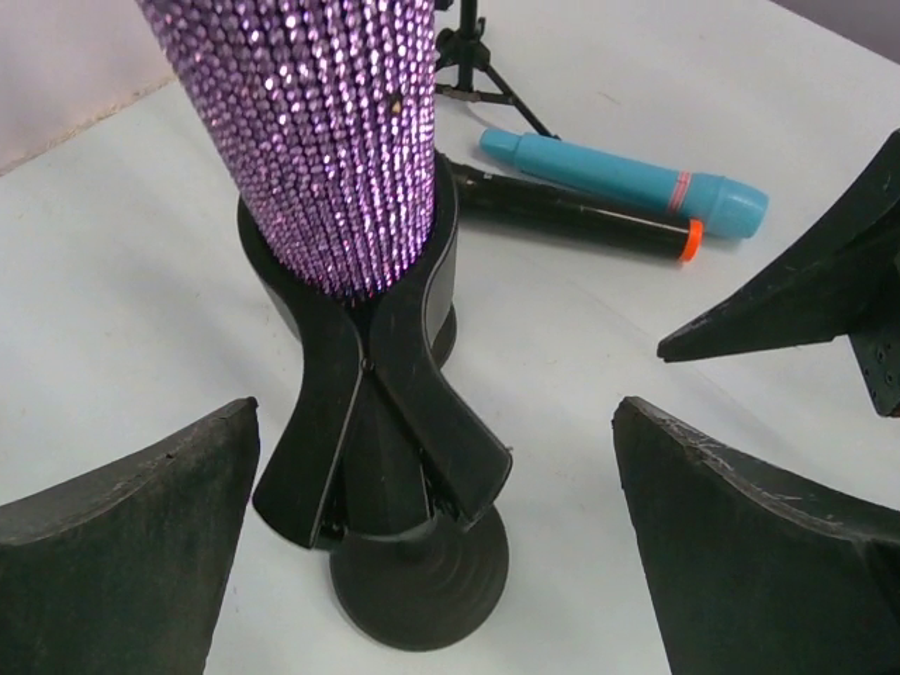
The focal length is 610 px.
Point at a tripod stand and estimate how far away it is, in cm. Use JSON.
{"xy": [464, 52], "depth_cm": 51.0}
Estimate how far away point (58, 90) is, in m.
0.540
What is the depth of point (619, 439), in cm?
14.5
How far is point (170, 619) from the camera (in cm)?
10.1
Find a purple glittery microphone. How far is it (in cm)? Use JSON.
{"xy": [303, 71], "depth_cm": 7.9}
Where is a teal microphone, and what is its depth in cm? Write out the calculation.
Location: (708, 197)
Opposite edges: (487, 130), (761, 221)
Size in pixels = √((761 − 487)² + (221 − 130)²) = 289 px
True size ≈ 23.1 cm
Distance = focal length × true size ÷ size in pixels = 610 × 23.1 ÷ 289 = 48.8 cm
